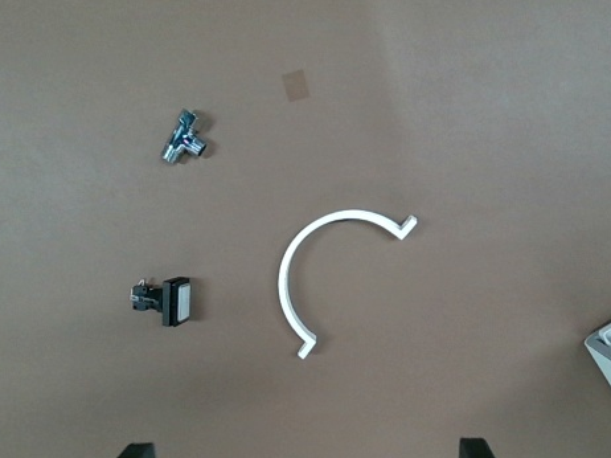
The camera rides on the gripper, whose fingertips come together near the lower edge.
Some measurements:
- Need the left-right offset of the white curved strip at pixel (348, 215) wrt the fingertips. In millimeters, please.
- 16 millimeters right
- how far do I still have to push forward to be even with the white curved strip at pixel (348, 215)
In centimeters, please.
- about 40.1 centimeters
